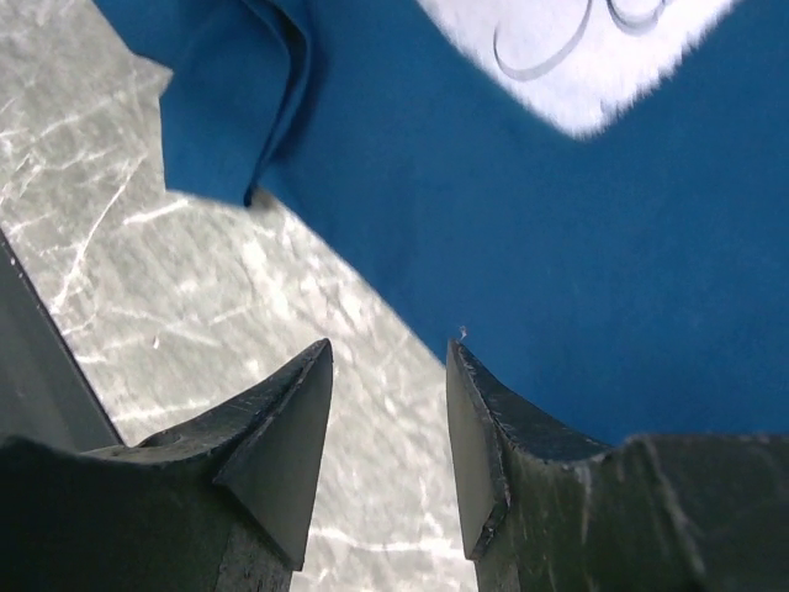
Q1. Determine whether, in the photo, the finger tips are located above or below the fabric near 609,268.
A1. Below.

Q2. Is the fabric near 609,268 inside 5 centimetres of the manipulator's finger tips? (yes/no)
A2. No.

